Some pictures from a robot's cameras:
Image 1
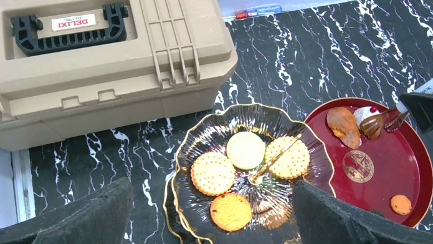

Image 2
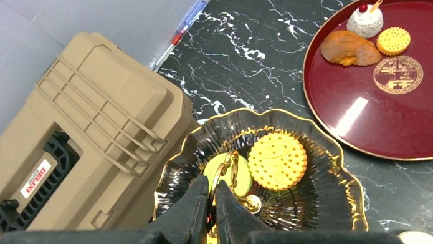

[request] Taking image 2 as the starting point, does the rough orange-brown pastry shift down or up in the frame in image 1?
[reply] down
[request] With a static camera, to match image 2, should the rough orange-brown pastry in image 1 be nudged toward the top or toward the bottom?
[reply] toward the top
